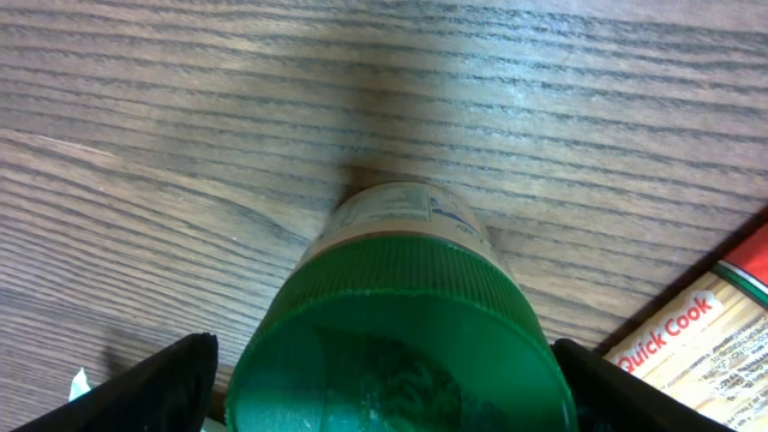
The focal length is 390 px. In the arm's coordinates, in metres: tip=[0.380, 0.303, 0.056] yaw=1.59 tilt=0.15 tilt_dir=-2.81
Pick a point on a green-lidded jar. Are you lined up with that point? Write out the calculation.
Green-lidded jar: at (399, 346)
Where the gripper would land: (379, 357)
Error right in the image ≈ 0.004 m
Error up in the image ≈ 0.019 m
Image right, in the arm's axes = (cos(yaw), sin(yaw)) = (cos(1.59), sin(1.59)) = (-0.019, 1.000)
Image up, in the arm's axes = (-sin(yaw), cos(yaw)) = (-1.000, -0.019)
Move = error right × image right + error up × image up = 0.004 × (-0.019, 1.000) + 0.019 × (-1.000, -0.019) = (-0.019, 0.004) m
Goal = tip + move = (0.380, 0.303) + (-0.019, 0.004) = (0.361, 0.307) m
Distance to move = √((-0.019)² + 0.004²) = 0.019 m
Lined up (within 0.02 m)? 0.019 < 0.02, so yes
